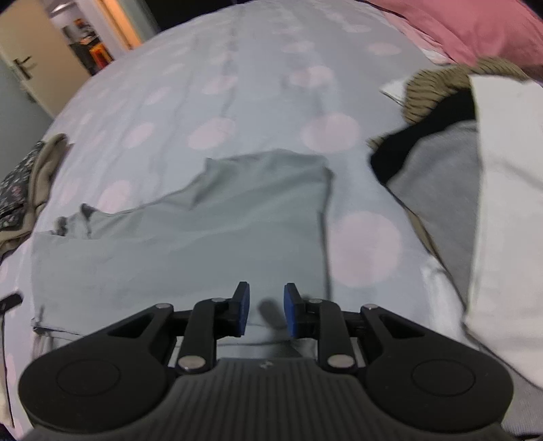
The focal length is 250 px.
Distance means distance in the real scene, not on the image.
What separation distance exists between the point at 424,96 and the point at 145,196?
1.275 feet

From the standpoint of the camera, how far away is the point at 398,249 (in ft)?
0.646

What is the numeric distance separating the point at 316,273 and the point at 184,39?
38.01 inches

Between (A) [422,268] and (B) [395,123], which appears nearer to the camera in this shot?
(A) [422,268]

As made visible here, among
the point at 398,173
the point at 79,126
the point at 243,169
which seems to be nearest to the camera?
the point at 398,173

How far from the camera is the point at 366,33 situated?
41.4 cm

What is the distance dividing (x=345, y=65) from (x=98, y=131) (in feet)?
1.893

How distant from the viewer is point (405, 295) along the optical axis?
0.178 metres

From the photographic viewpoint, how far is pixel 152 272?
0.253 metres

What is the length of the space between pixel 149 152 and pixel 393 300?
15.40 inches

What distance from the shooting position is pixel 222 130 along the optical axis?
0.337 meters

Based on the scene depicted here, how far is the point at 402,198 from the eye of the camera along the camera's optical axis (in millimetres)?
207

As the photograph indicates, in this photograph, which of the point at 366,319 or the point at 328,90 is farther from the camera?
the point at 328,90

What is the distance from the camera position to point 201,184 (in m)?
0.294

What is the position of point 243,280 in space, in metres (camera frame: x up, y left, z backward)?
(-0.045, 0.021, -0.223)

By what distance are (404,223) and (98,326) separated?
347 mm

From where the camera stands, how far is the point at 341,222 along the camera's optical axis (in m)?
0.224

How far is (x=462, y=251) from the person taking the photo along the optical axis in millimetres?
149

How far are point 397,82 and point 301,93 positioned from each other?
14.8 centimetres

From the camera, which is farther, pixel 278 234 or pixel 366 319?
pixel 278 234

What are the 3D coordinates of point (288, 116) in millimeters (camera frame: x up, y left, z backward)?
(151, -28, -316)

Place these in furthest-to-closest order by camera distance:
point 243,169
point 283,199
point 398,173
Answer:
point 243,169 → point 283,199 → point 398,173

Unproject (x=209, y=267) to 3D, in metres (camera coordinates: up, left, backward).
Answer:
(-0.036, 0.055, -0.239)
